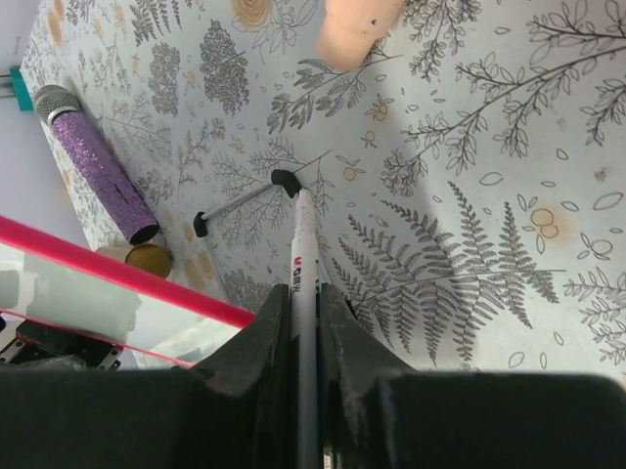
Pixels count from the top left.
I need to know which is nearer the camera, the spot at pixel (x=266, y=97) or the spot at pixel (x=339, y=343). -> the spot at pixel (x=339, y=343)
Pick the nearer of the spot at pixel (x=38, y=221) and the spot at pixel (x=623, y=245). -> the spot at pixel (x=623, y=245)
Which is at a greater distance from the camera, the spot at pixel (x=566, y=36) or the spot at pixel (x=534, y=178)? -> the spot at pixel (x=534, y=178)
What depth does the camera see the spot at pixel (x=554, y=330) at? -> 0.191 metres
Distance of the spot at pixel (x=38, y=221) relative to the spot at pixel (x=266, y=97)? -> 0.679 metres
